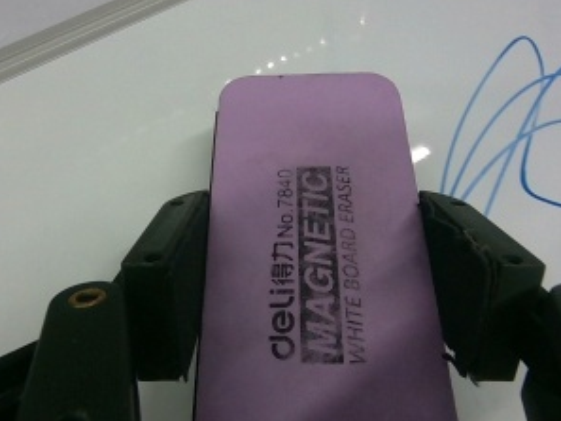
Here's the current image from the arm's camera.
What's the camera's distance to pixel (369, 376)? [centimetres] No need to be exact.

7 centimetres

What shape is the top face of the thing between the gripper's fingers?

A rectangle with rounded corners

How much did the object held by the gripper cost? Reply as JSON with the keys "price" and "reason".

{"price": null, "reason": "The photo doesn't show what it cost, so I can't tell."}

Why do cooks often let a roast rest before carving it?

Resting helps the meat hold on to its juices when it is cut.

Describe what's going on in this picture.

Two black gripper fingers are on either side of a purple Deli magnetic whiteboard eraser. Behind it is a shiny white surface with looping blue marker lines on the right. Some bright reflections show on the surface.

